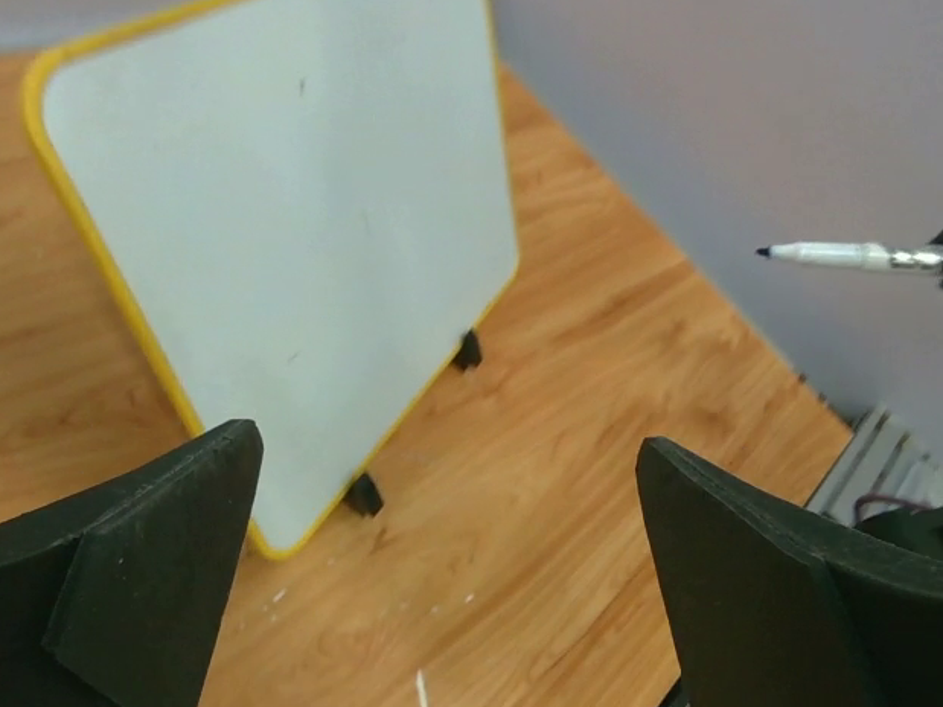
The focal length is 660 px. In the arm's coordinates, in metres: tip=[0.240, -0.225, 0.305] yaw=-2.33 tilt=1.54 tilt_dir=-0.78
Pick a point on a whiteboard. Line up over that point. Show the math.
Whiteboard: at (264, 130)
Where the gripper would land: (264, 689)
Gap right in the image ≈ -0.066 m
Gap up in the image ≈ 0.198 m
Image right, in the arm's axes = (cos(yaw), sin(yaw)) = (cos(-2.33), sin(-2.33)) = (-0.688, -0.725)
Image up, in the arm's axes = (-sin(yaw), cos(yaw)) = (0.725, -0.688)
Move = gap right × image right + gap up × image up = -0.066 × (-0.688, -0.725) + 0.198 × (0.725, -0.688) = (0.189, -0.088) m
Target = tip + move = (0.240, -0.225) + (0.189, -0.088) = (0.429, -0.313) m
Distance to move = √(0.189² + (-0.088)²) = 0.208 m
Already lined up (within 0.02 m)? 0.208 ≥ 0.02, so no
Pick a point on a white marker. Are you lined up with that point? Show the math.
White marker: at (866, 256)
Where the gripper would land: (264, 689)
Gap right in the image ≈ 0.134 m
Gap up in the image ≈ 0.081 m
Image right, in the arm's axes = (cos(yaw), sin(yaw)) = (cos(-2.33), sin(-2.33)) = (-0.688, -0.725)
Image up, in the arm's axes = (-sin(yaw), cos(yaw)) = (0.725, -0.688)
Move = gap right × image right + gap up × image up = 0.134 × (-0.688, -0.725) + 0.081 × (0.725, -0.688) = (-0.033, -0.153) m
Target = tip + move = (0.240, -0.225) + (-0.033, -0.153) = (0.207, -0.378) m
Distance to move = √((-0.033)² + (-0.153)²) = 0.157 m
Lined up (within 0.02 m)? 0.157 ≥ 0.02, so no
